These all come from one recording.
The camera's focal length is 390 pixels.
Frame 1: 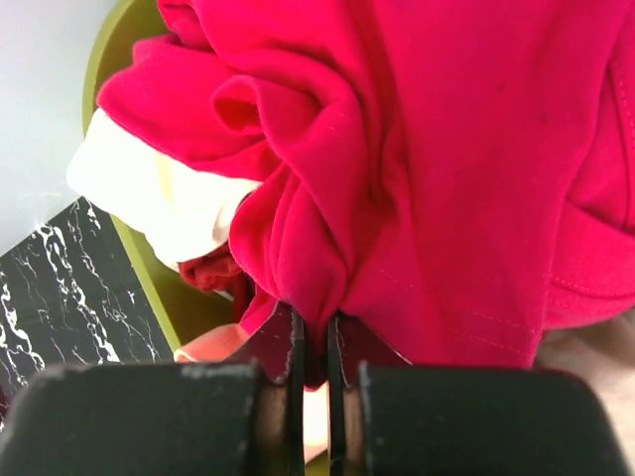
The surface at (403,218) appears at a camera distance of 11.8 centimeters.
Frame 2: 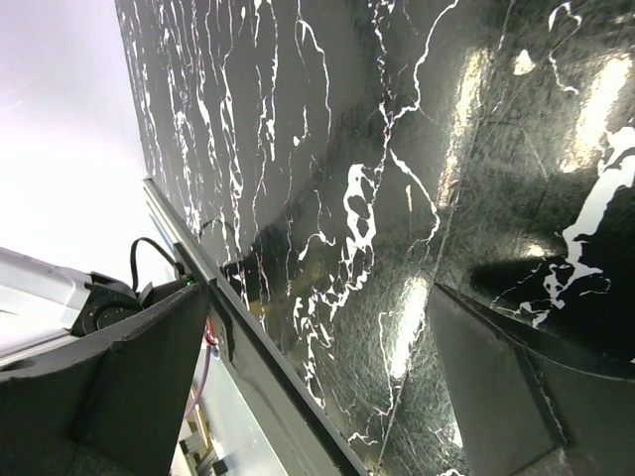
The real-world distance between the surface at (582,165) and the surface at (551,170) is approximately 0.9 centimeters.
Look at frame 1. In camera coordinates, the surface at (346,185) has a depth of 11.2 centimeters.
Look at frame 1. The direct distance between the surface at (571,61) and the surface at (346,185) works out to 7.1 centimeters.
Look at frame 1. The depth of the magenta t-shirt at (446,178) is 12.0 centimeters.
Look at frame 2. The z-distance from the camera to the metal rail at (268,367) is 38.0 centimeters.
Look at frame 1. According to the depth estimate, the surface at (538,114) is 11.3 centimeters from the camera.
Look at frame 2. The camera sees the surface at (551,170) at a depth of 11.2 centimeters.
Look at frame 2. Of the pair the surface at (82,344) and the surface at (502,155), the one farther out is the surface at (502,155).
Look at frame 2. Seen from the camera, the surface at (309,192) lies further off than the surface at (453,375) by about 10.6 centimeters.
